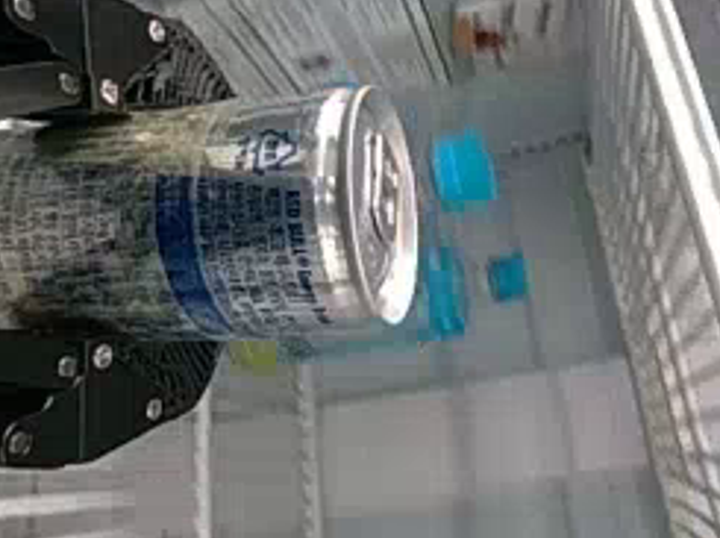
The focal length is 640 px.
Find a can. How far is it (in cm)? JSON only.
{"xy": [210, 221], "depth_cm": 12.5}
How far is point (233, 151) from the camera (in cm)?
12.7
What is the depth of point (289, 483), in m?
0.51
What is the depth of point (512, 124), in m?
0.53
